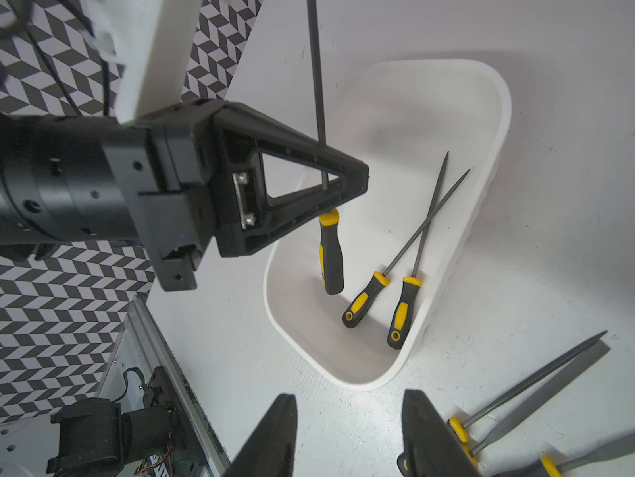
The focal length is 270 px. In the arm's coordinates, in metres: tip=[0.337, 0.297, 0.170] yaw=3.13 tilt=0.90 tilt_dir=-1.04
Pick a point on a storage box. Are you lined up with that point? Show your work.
Storage box: at (505, 107)
Going straight down, the gripper lands at: (435, 360)
Gap right in the image ≈ 0.072 m
Gap up in the image ≈ 0.154 m
Image right, in the arm's axes = (cos(yaw), sin(yaw)) = (cos(3.13), sin(3.13)) = (-1.000, 0.012)
Image up, in the arm's axes = (-sin(yaw), cos(yaw)) = (-0.012, -1.000)
Move = gap right · image right + gap up · image up = 0.072 · (-1.000, 0.012) + 0.154 · (-0.012, -1.000) = (-0.074, -0.153) m
New position = tip + move = (0.337, 0.297) + (-0.074, -0.153) = (0.263, 0.144) m
Distance to move = √((-0.074)² + (-0.153)²) = 0.170 m
Lined up (within 0.02 m)? 0.170 ≥ 0.02, so no
